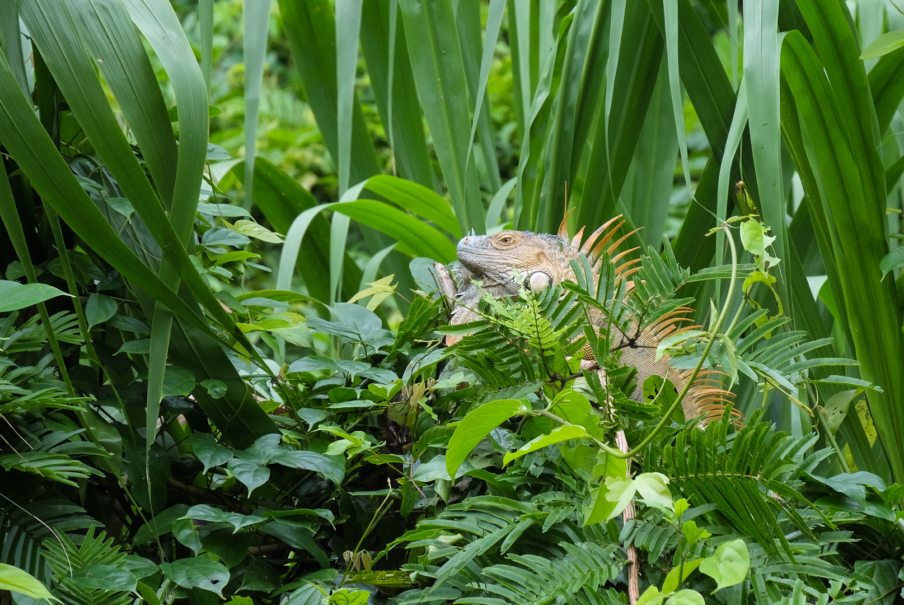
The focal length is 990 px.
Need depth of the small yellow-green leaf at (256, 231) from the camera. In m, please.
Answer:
Maybe 0.770 m.
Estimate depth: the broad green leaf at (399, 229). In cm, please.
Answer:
Maybe 111.2 cm.
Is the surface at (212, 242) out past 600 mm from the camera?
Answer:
Yes
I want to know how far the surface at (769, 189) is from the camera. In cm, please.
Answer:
71.2 cm.
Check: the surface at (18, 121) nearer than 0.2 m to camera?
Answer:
No
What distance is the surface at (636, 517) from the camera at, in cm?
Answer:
It's about 56.4 cm away.
